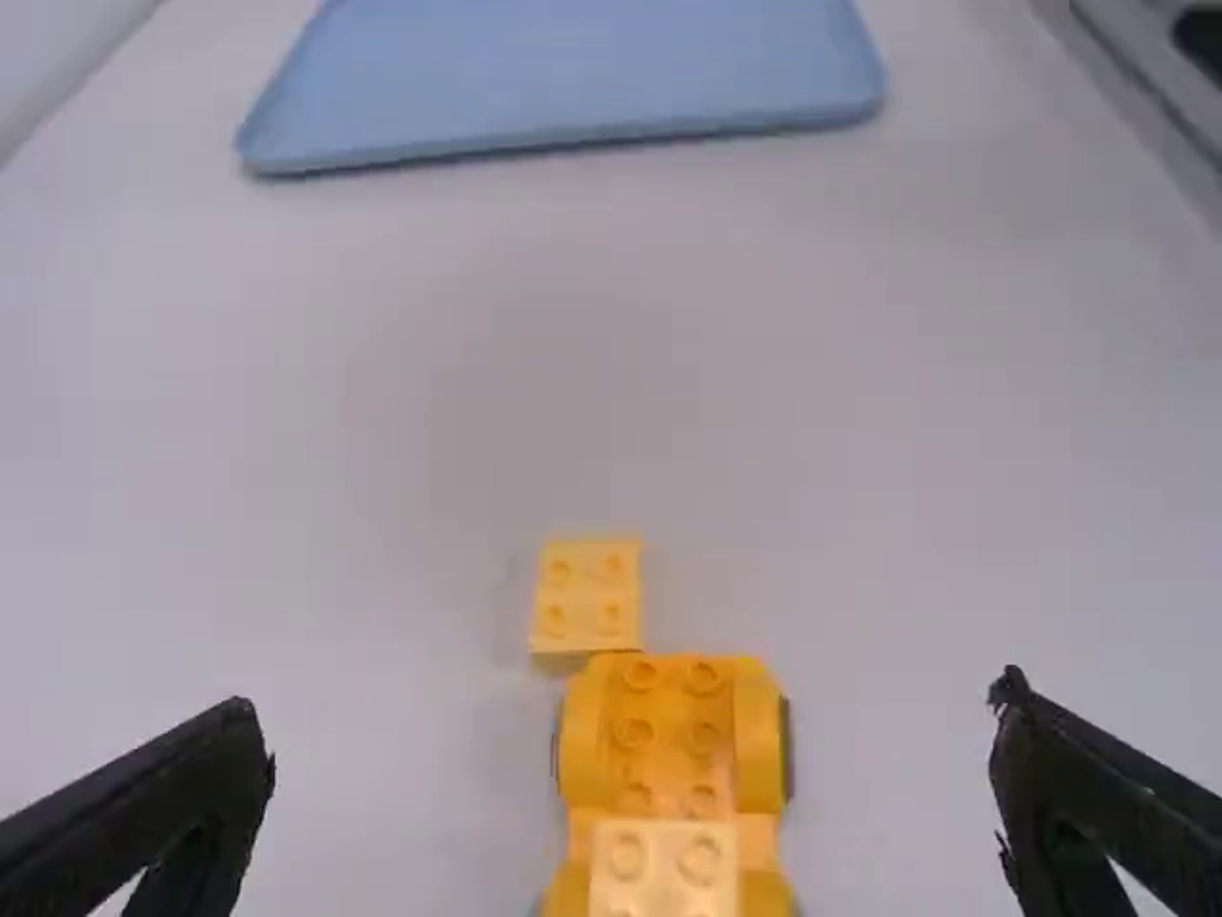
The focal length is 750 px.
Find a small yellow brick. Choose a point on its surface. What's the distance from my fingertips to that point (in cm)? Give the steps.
Where the fingertips would meet: at (631, 736), depth ≈ 9.5 cm
Small yellow brick: at (587, 598), depth ≈ 22.7 cm
Ahead = object depth − fingertip depth = 22.7 − 9.5 = 13.2 cm
Right of the fingertips ≈ -1.3 cm
Down from the fingertips ≈ 0.6 cm
Distance = √(ahead² + right² + down²) = √(13.2² + (-1.3)² + 0.6²) = 13.3 cm
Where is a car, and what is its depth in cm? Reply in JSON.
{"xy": [673, 755], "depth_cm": 19.2}
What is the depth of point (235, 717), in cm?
8.8
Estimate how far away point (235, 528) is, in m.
0.277
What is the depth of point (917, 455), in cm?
27.5
